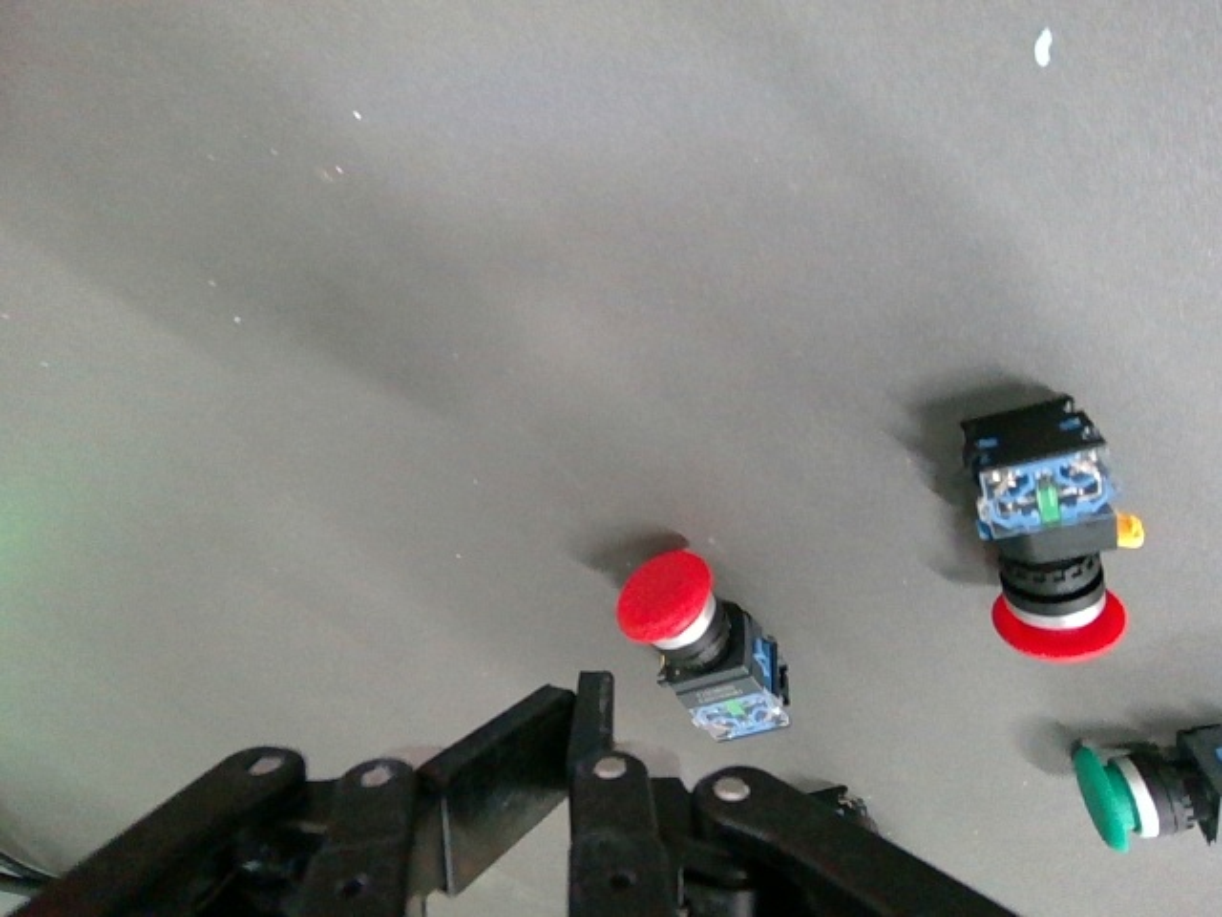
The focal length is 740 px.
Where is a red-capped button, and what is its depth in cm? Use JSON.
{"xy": [663, 597], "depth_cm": 25.3}
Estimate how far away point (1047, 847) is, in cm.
33.9
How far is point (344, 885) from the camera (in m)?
0.09
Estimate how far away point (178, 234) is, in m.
0.23
